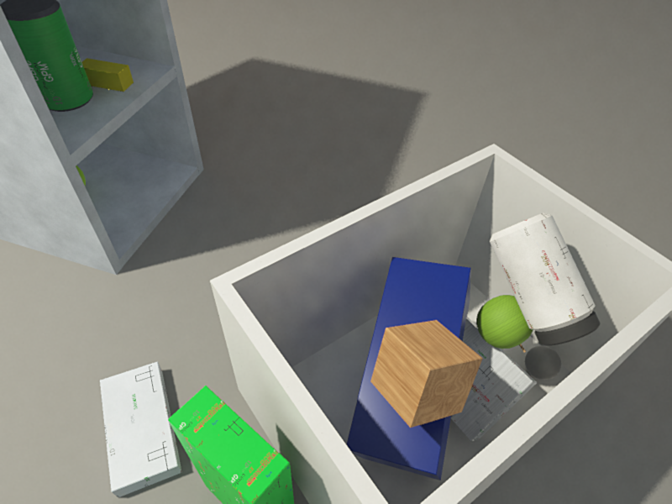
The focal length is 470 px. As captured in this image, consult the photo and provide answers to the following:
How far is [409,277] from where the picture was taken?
52.4 cm

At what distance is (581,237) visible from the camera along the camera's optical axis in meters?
0.52

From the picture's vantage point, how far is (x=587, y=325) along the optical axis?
1.491 ft

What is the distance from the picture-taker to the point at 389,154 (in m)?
0.92

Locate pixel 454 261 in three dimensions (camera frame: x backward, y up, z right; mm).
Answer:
(-717, -15, 180)

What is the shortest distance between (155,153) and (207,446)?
0.63 meters

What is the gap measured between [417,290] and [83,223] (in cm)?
44.6

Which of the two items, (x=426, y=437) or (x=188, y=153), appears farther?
(x=188, y=153)

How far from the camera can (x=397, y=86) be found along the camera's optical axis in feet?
3.60

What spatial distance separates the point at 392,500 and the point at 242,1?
53.89 inches

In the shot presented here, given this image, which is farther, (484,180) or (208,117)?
(208,117)

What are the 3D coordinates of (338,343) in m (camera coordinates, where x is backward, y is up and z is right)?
(-0.638, -0.123, 0.004)

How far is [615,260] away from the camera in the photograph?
0.50 metres

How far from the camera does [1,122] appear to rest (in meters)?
0.53

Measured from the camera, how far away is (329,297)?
1.815ft

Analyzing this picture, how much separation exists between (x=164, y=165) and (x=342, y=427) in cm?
56.3

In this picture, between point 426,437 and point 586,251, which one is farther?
point 586,251

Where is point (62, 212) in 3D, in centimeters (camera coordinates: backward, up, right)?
(-62.5, 5.3, -36.0)

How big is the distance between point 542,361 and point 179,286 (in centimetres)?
50.4

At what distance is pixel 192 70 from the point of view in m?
1.11

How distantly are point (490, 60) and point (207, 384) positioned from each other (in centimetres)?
104.7

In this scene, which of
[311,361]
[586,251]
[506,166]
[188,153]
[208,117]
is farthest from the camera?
[208,117]

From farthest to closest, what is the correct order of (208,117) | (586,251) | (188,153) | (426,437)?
(208,117)
(188,153)
(586,251)
(426,437)
